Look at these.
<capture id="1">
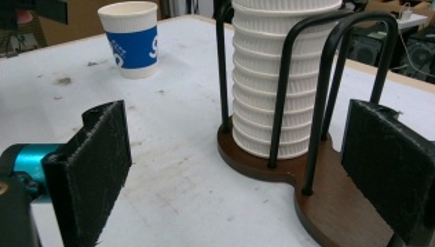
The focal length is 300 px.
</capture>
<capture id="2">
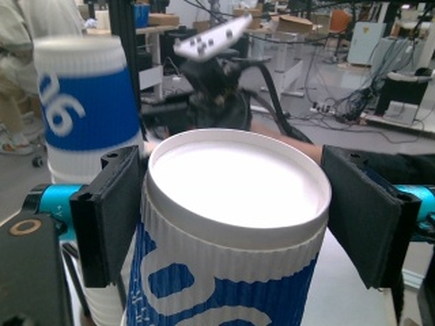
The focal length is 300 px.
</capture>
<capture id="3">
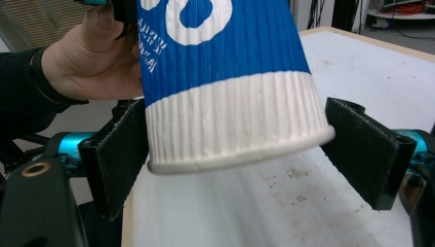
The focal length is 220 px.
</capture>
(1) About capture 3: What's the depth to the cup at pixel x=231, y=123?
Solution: That's 6.6 centimeters.
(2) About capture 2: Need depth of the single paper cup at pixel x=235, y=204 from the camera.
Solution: That's 8.1 centimeters.
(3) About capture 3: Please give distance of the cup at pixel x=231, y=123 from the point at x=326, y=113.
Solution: Looks like 5.9 centimeters.
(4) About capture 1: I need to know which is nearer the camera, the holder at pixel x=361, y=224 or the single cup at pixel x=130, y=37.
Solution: Closer: the holder
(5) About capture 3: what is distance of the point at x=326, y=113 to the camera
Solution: Maybe 10.3 centimeters.
